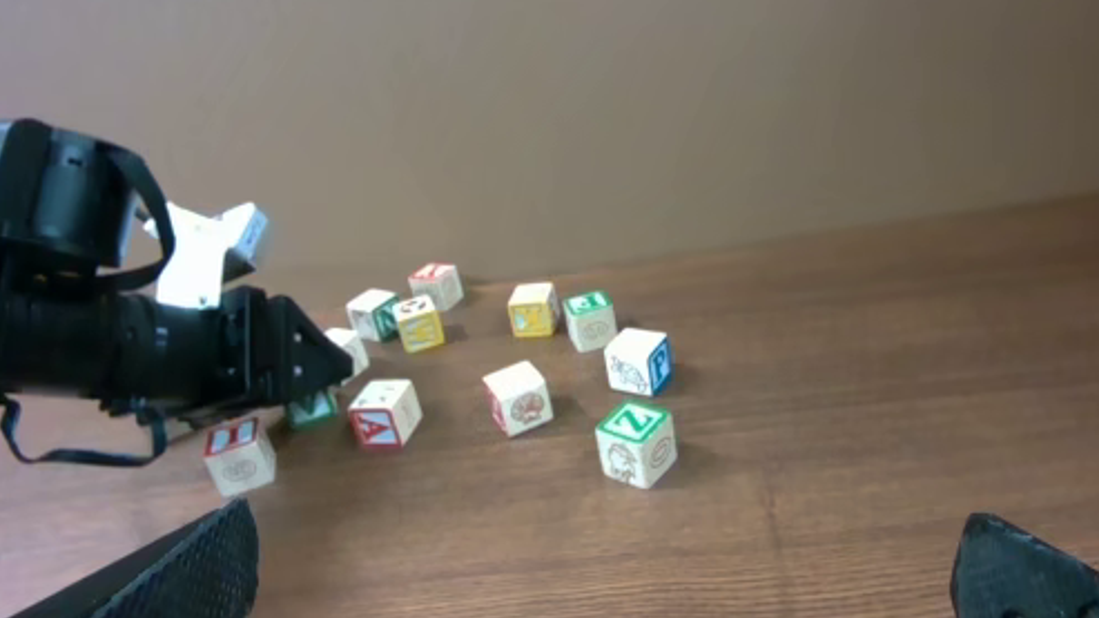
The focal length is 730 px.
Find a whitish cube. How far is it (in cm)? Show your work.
Position in the image: (239, 458)
Opposite edges: (228, 425), (250, 490)
Span in the image = sqrt((250 - 228)^2 + (490 - 425)^2) = 69 px
Physical span ≈ 4.0 cm
Depth = focal length * physical span / span in the image = 730 * 4.0 / 69 = 42.3 cm
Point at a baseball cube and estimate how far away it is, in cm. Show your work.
Position in the image: (636, 436)
Opposite edges: (636, 404), (636, 485)
Span in the image = 485 - 404 = 81 px
Physical span ≈ 4.1 cm
Depth = focal length * physical span / span in the image = 730 * 4.1 / 81 = 37.0 cm
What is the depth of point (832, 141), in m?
0.596
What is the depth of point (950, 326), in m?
0.467
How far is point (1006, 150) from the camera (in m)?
0.601
